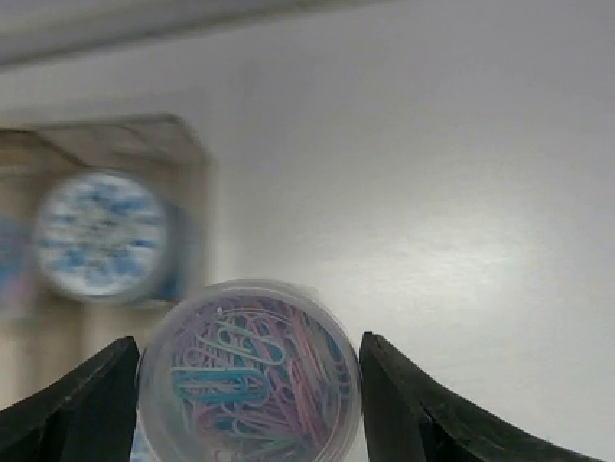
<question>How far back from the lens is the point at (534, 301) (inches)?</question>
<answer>11.9 in.</answer>
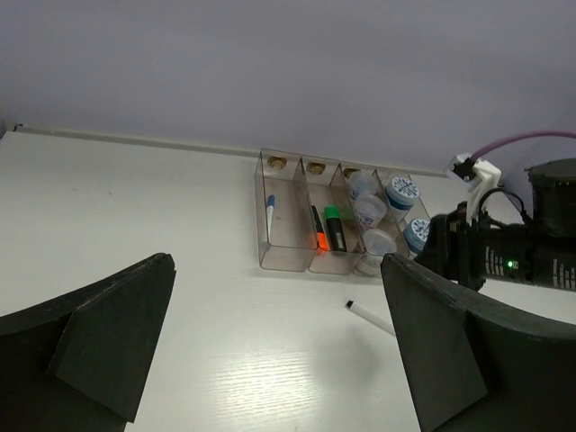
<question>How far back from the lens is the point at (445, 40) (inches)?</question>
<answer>26.0 in.</answer>
